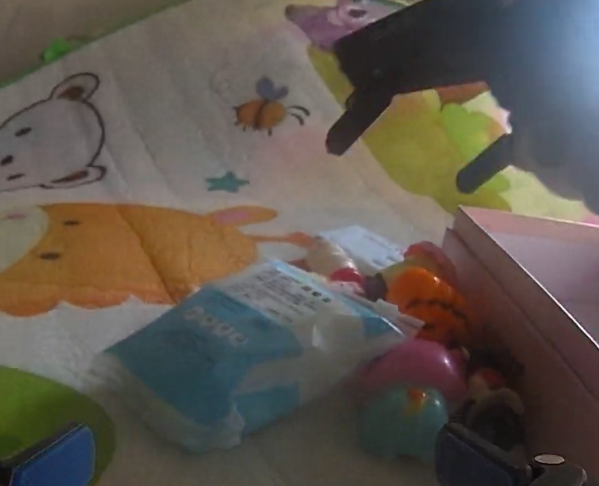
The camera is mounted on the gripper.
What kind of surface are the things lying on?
They are on a pale mat or cloth printed with colorful cartoon pictures.

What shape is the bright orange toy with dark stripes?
It has a rounded, ball-like shape.

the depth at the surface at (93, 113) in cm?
around 60.8cm

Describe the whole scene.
A blue and white plastic package lies next to a small pile of colorful, shiny toys on a surface with cartoon animal prints. An open pale pink box stands on the right. Dark gripper parts show at the top right and along the bottom, and a bright light shines in the top right corner.

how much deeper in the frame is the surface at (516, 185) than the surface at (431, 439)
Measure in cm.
around 31.5cm

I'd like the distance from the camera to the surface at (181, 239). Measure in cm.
around 39.7cm

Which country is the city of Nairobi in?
Kenya

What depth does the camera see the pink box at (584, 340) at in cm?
around 21.0cm

